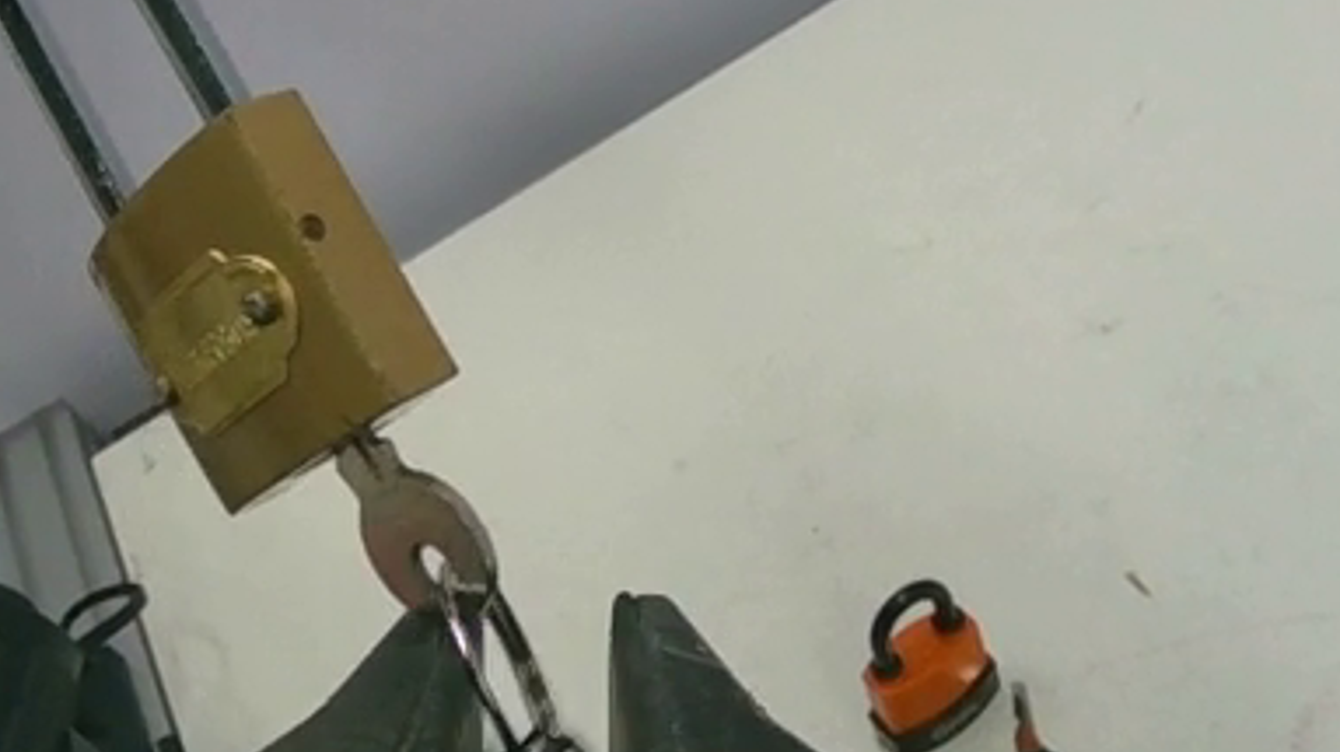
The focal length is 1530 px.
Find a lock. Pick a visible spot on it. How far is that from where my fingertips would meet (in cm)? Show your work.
Where the fingertips would meet: pixel (542, 625), depth: about 14.9 cm
Lock: pixel (250, 274), depth: about 11.5 cm
Ahead = object depth - fingertip depth = 11.5 - 14.9 = -3.4 cm
Right of the fingertips: about -2.1 cm
Down from the fingertips: about -3.1 cm
Total distance = sqrt(ahead^2 + right^2 + down^2) = sqrt((-3.4)^2 + (-2.1)^2 + (-3.1)^2) = 5.1 cm
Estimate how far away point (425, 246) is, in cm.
86.7
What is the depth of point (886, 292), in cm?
67.6
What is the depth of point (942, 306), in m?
0.657
